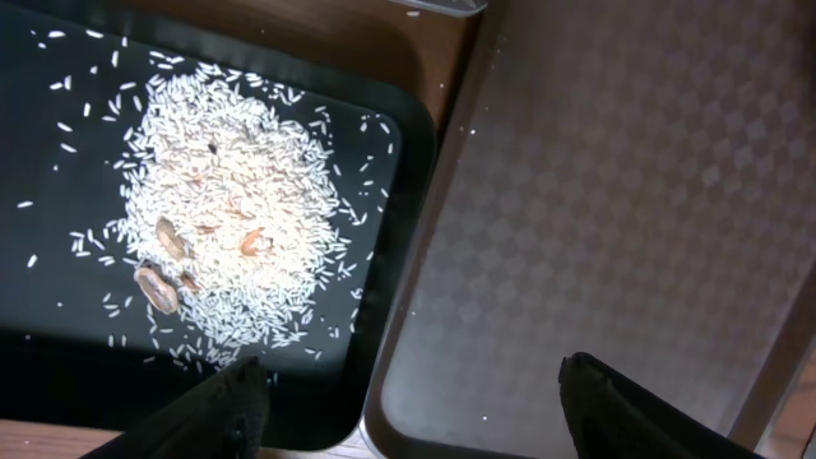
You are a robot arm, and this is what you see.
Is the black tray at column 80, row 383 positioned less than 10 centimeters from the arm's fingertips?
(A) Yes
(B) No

B

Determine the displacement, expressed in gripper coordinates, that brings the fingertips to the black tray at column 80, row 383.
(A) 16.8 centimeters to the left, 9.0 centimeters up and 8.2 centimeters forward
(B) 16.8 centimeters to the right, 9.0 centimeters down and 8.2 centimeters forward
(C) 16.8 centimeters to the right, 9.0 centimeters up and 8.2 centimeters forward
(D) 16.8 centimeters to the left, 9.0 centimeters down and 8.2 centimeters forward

D

